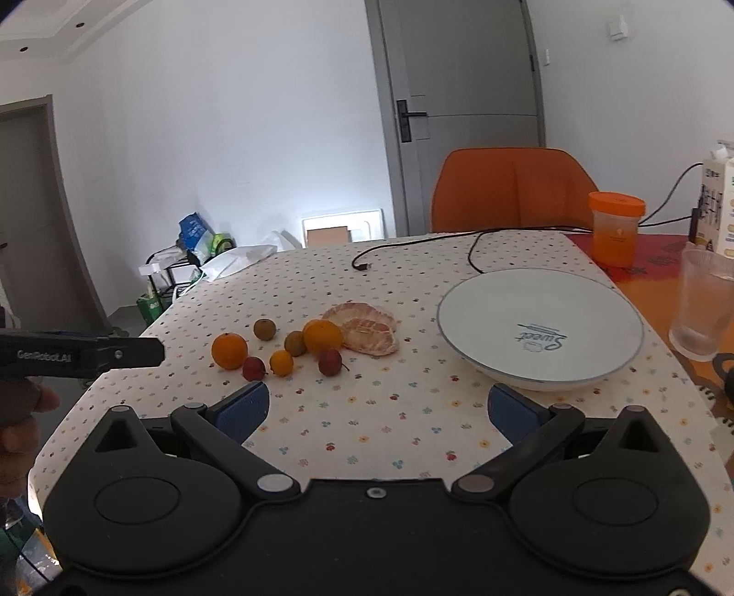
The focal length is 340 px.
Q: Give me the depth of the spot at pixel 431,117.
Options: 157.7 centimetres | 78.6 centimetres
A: 157.7 centimetres
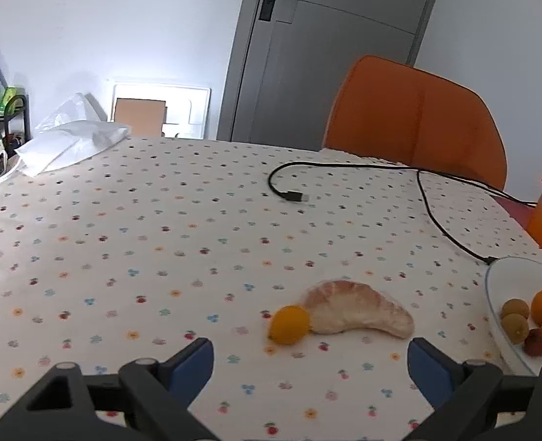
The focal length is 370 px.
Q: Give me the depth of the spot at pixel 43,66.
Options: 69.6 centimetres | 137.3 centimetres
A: 137.3 centimetres
